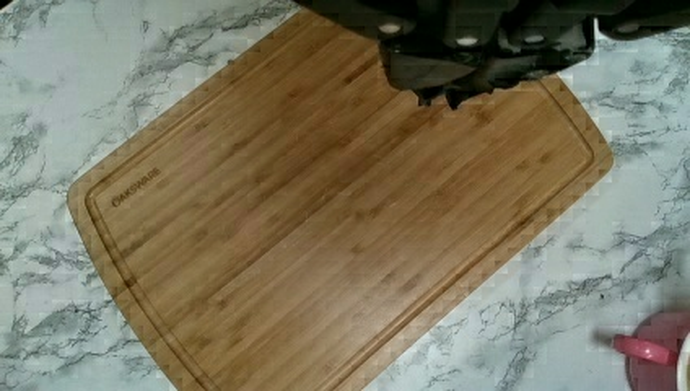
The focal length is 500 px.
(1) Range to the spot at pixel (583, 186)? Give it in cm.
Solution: 43.8 centimeters
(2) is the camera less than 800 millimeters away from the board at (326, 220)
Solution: yes
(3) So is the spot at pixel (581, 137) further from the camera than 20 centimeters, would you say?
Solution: yes
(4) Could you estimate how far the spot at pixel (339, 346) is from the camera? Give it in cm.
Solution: 41.7 centimeters
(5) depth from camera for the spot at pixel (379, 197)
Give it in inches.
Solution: 17.1 inches
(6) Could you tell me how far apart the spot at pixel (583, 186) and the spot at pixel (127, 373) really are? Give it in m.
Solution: 0.418 meters
